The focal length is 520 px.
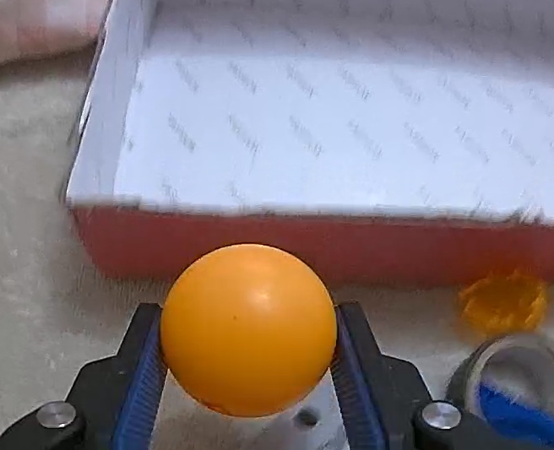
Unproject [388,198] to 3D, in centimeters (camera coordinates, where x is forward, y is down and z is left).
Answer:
(21.3, -1.1, -4.6)

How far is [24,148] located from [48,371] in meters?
0.108

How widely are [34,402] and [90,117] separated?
99 mm

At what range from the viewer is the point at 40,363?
0.535 feet

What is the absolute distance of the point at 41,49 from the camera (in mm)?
233

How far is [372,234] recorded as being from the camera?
15.6 centimetres

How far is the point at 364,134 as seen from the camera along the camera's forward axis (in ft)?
0.749

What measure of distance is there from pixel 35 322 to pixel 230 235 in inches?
3.21

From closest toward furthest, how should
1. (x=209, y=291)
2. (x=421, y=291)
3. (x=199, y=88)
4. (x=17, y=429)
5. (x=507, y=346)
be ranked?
(x=17, y=429)
(x=209, y=291)
(x=507, y=346)
(x=421, y=291)
(x=199, y=88)

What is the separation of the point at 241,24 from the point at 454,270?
168mm

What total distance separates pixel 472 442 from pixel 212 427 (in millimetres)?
106

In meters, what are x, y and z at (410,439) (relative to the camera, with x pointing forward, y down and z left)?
(0.078, 0.035, -0.022)

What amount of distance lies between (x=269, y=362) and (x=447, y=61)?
0.721ft

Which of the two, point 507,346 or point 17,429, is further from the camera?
point 507,346

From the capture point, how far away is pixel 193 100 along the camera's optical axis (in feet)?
0.754

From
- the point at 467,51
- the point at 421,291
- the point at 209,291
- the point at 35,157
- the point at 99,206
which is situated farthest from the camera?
the point at 467,51

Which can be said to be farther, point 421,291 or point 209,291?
point 421,291

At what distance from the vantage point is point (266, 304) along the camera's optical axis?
10.0 cm

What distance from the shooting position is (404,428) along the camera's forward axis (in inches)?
3.12

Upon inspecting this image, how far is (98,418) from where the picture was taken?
8.1 centimetres

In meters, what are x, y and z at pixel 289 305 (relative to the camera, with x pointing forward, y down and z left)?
(0.102, 0.016, -0.003)

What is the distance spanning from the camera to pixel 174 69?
0.785 feet

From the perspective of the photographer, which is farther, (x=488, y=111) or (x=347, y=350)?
(x=488, y=111)
